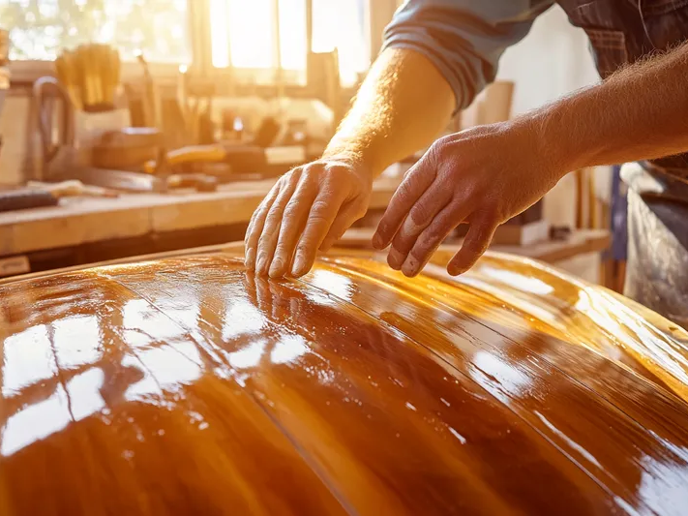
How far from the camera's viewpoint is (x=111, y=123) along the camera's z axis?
339cm

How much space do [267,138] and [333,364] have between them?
2913mm

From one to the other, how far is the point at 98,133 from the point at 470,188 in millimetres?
2590

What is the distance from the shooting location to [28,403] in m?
0.65

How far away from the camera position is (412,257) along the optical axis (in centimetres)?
115

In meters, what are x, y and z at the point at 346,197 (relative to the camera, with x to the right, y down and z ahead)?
(0.01, -0.11, 1.24)

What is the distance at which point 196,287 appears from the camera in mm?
1006

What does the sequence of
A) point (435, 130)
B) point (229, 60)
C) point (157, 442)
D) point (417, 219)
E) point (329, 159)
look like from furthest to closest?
point (229, 60)
point (435, 130)
point (329, 159)
point (417, 219)
point (157, 442)

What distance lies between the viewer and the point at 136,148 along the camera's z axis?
116 inches

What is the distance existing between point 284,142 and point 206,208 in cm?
142

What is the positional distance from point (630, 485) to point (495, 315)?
455 millimetres

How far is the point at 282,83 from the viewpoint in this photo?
156 inches

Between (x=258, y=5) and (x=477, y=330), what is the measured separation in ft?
13.6

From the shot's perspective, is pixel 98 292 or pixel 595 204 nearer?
pixel 98 292

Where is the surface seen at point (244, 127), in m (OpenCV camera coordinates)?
(-0.55, -0.72, 3.88)

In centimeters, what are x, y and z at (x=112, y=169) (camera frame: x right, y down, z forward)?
(-98, -37, 298)

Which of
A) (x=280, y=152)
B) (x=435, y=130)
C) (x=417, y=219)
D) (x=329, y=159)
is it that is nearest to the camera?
(x=417, y=219)

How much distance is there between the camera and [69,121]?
2955 millimetres

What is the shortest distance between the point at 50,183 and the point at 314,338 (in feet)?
7.95

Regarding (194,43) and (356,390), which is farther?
(194,43)

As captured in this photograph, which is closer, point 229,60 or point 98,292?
point 98,292

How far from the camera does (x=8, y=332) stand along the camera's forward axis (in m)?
0.82

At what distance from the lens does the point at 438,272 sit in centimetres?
136
